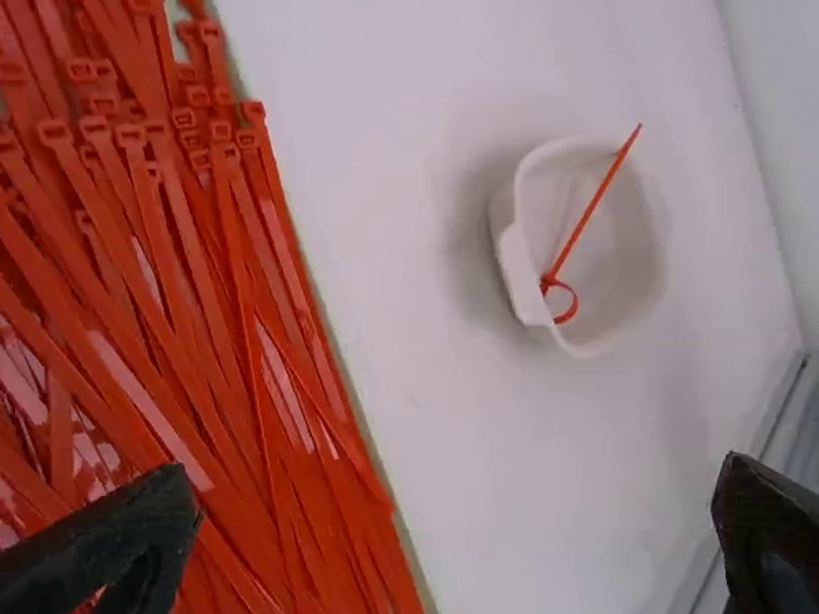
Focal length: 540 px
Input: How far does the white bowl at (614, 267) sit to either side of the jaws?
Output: 0.140 m right, roughly.
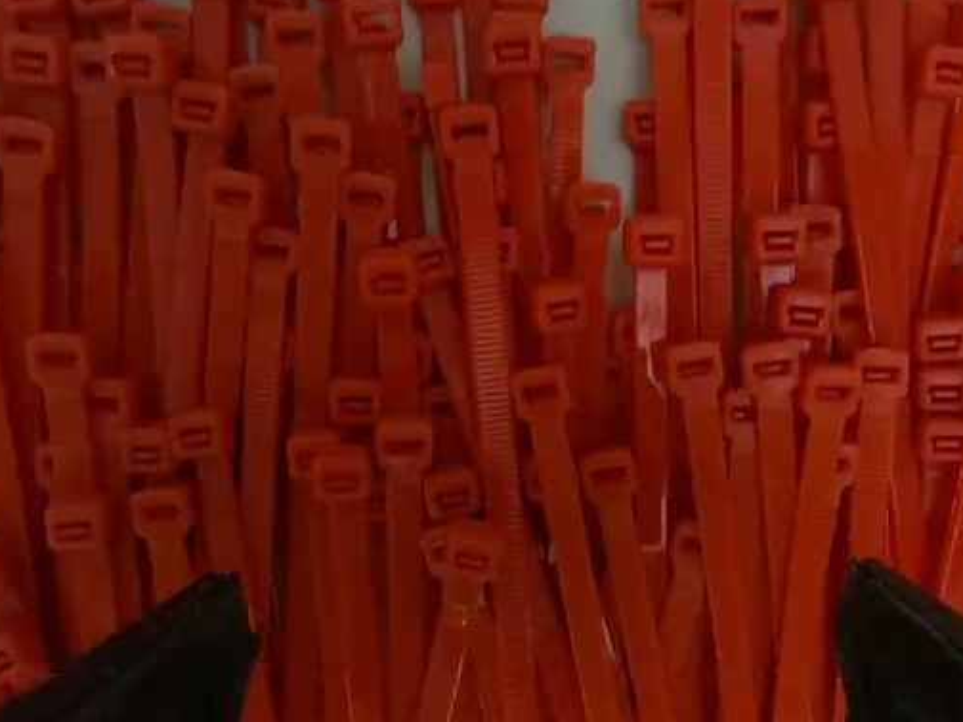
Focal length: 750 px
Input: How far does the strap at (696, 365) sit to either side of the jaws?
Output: 0.026 m right, roughly.
